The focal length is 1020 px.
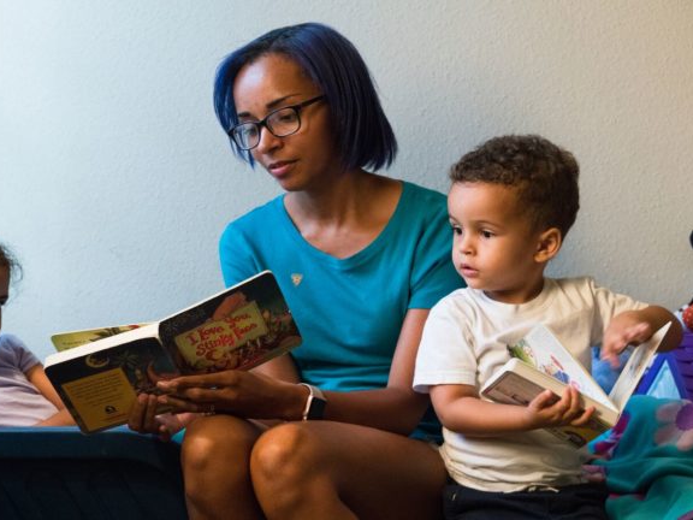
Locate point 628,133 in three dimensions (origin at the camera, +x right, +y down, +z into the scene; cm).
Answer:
(58, -26, 211)

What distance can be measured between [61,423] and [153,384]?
48 cm

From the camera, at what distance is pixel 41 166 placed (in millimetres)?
2269

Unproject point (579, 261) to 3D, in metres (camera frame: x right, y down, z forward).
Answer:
(0.48, 0.00, 2.13)

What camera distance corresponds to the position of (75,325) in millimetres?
2298

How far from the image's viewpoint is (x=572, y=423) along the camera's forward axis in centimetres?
139

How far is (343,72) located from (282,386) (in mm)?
570

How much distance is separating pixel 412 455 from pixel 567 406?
32 cm

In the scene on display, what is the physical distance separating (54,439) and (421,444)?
60 centimetres

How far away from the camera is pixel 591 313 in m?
1.61

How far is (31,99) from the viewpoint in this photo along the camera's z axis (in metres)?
2.25

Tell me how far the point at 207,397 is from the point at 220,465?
0.34 feet

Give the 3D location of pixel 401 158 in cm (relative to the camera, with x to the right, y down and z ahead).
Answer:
(12, -22, 217)

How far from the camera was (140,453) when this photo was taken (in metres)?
1.63

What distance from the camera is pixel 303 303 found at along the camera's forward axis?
185 centimetres

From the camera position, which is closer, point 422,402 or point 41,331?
point 422,402

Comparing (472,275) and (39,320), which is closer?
(472,275)

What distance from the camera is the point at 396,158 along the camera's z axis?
7.06 ft

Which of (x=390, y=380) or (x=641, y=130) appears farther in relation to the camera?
(x=641, y=130)

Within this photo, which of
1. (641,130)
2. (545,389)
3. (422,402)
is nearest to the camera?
(545,389)

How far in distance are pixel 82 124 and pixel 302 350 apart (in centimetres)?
80

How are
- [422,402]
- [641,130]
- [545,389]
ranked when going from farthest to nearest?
[641,130]
[422,402]
[545,389]

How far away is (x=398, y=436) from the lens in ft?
5.35
